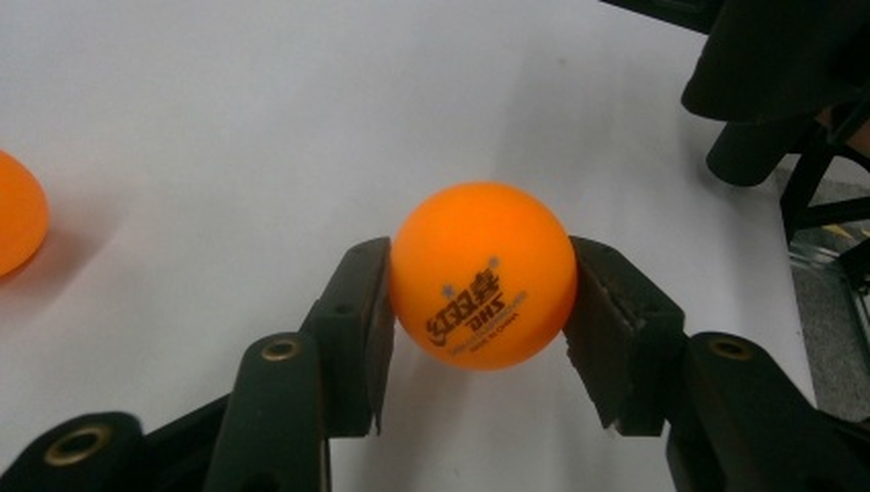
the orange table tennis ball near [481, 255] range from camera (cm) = 6.9
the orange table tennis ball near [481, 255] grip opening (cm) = 3.2
